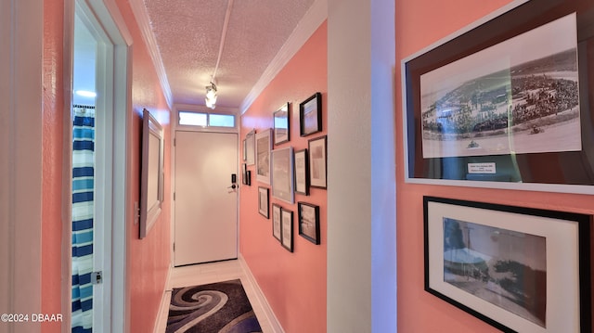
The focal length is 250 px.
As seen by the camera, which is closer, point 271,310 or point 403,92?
point 403,92

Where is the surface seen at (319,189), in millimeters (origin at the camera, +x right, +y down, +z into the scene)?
(135, 138, 1516)

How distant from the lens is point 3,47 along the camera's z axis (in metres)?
0.40

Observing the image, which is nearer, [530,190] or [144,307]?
[530,190]

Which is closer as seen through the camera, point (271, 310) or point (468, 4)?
point (468, 4)

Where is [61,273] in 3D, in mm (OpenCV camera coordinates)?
(-615, 279, 666)

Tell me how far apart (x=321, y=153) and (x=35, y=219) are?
1.18 m

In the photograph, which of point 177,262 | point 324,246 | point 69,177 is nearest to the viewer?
point 69,177

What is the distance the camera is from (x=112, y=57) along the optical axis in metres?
1.24

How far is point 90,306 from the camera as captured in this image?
157cm

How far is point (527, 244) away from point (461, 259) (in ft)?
0.58

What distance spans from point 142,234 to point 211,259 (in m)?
2.56

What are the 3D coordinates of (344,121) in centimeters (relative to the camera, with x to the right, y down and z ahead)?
(21, -20, 111)

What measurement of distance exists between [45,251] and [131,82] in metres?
0.98

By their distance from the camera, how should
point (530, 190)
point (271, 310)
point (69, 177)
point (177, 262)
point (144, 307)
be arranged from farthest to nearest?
1. point (177, 262)
2. point (271, 310)
3. point (144, 307)
4. point (69, 177)
5. point (530, 190)

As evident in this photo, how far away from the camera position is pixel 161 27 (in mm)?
1692

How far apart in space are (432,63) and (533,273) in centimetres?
62

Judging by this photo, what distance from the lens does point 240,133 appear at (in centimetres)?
394

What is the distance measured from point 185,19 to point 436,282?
1890 millimetres

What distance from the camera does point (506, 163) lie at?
0.63m

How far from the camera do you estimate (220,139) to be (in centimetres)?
395

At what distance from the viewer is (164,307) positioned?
259cm

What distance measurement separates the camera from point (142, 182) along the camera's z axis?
1571 mm
